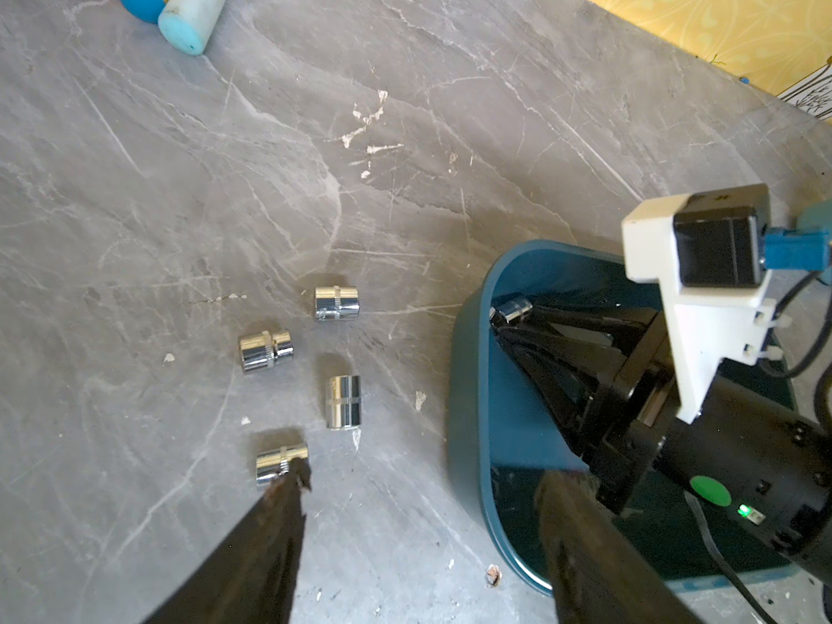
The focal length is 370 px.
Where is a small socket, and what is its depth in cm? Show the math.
Position in the image: (336, 300)
Opposite edges: (314, 304), (358, 301)
Apparent size = √((358 − 314)² + (304 − 301)²) = 44 px
Real size ≈ 2.5 cm
Distance from the camera = focal length × real size ÷ apparent size = 370 × 2.5 ÷ 44 = 21.0 cm
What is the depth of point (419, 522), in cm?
21.0
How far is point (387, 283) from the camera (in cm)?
24.2
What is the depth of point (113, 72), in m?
0.22
